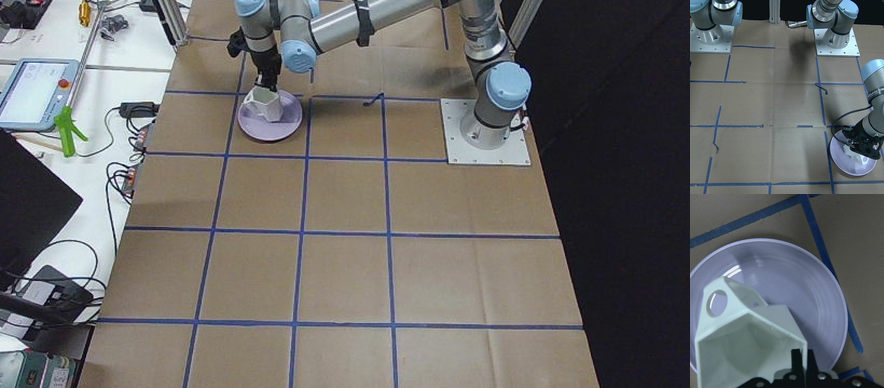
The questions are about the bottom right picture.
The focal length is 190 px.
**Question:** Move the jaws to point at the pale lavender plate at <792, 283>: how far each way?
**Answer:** left 0.9 cm / up 6.0 cm

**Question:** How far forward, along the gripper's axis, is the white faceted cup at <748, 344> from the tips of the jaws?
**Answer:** approx. 5.4 cm

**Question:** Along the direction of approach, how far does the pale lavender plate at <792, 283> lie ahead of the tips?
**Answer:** approx. 7.7 cm

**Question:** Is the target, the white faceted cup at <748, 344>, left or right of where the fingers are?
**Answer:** left

